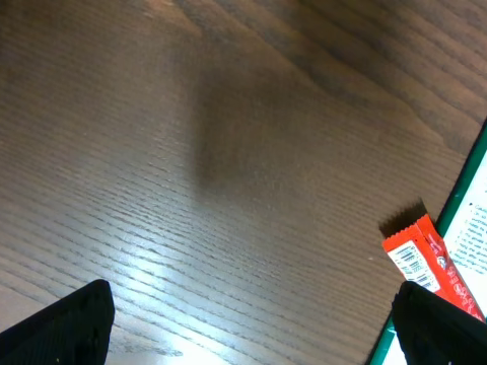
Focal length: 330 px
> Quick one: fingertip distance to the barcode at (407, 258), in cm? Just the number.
13.4
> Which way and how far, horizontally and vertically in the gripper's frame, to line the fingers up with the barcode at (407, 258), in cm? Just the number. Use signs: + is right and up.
(9.2, -5.2)
